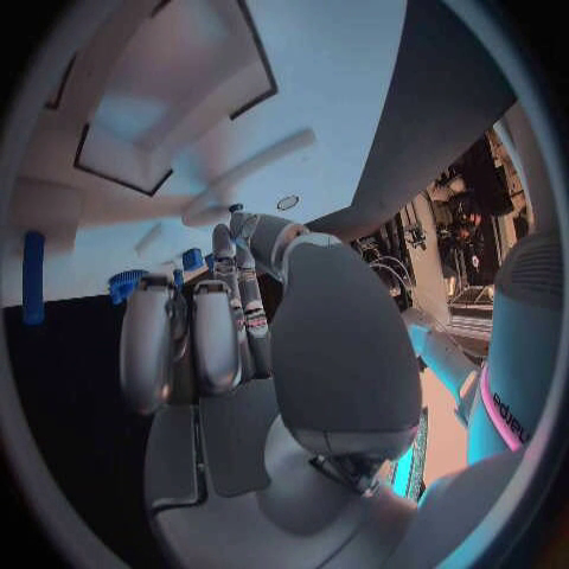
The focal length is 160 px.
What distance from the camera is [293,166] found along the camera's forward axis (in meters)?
0.105

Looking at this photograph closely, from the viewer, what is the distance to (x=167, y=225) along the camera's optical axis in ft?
0.373

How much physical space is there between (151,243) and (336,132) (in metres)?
0.173

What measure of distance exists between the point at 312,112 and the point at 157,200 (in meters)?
0.106

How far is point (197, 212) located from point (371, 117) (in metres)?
0.141

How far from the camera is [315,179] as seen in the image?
0.430ft

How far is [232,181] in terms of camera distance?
3.86 inches

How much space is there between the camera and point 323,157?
0.105 m

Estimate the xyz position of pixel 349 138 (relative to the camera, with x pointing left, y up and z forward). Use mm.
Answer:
(-49, 84, 92)

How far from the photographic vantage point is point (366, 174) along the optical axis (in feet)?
0.489

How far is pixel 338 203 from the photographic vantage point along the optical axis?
0.662 feet

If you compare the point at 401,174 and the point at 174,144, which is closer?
the point at 174,144

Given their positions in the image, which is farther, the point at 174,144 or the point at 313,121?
the point at 313,121

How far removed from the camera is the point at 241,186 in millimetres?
106

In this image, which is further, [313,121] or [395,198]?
[395,198]

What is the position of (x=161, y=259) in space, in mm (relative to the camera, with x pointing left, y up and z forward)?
(142, 24, 160)

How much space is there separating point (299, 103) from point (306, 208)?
0.124m
